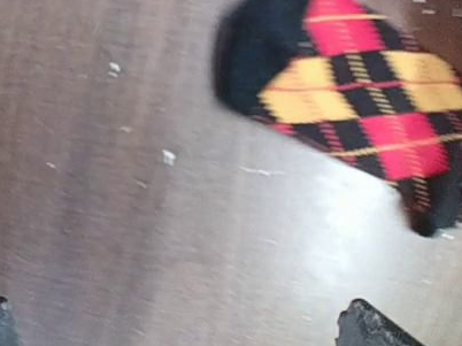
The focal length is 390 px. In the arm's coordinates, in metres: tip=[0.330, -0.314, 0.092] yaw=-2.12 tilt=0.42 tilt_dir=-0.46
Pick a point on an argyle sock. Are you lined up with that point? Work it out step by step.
Argyle sock: pixel (310, 63)
Going straight down, the gripper lands at: (184, 237)
Gap right in the picture ≈ 0.059 m
Gap up in the picture ≈ 0.082 m
Picture right, in the arm's axes = (cos(yaw), sin(yaw)) = (cos(-2.12), sin(-2.12)) = (-0.522, -0.853)
Picture up, in the arm's axes = (-sin(yaw), cos(yaw)) = (0.853, -0.522)
Move = gap right × picture right + gap up × picture up = 0.059 × (-0.522, -0.853) + 0.082 × (0.853, -0.522) = (0.039, -0.093) m
Target = tip + move = (0.330, -0.314) + (0.039, -0.093) = (0.369, -0.407) m
Distance to move = √(0.039² + (-0.093)²) = 0.101 m
Lined up (within 0.02 m)? 0.101 ≥ 0.02, so no
